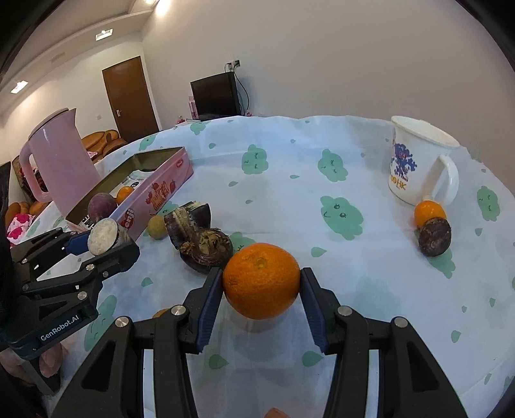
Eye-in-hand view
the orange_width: 2 in
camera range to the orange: 4 in
